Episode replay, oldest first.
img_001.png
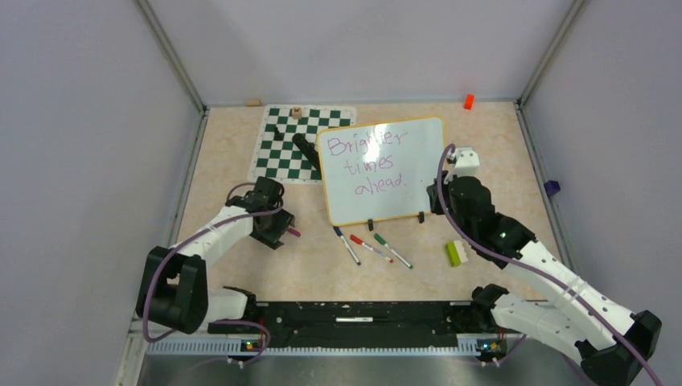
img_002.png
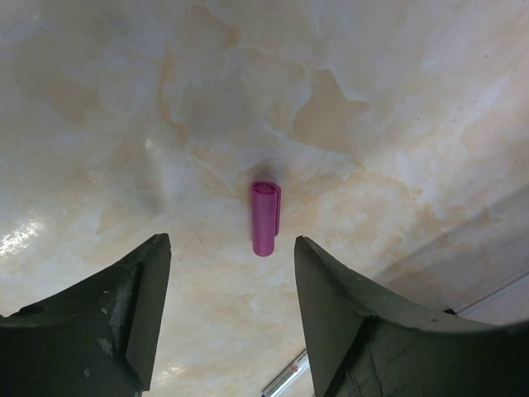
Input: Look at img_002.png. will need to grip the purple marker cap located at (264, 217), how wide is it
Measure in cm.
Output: 1.3
